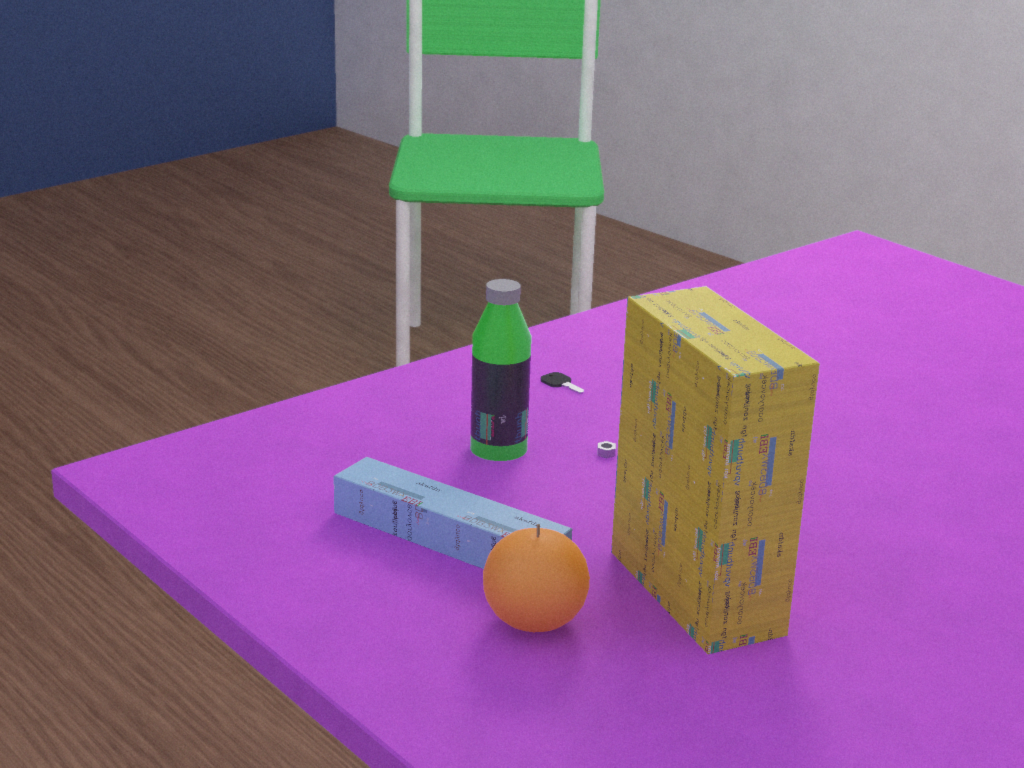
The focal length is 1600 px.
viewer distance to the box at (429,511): 128cm
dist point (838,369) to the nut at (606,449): 33cm
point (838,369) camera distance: 165cm
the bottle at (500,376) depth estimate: 141cm
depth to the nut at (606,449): 145cm
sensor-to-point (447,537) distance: 128cm
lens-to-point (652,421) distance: 120cm
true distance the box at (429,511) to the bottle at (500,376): 18cm
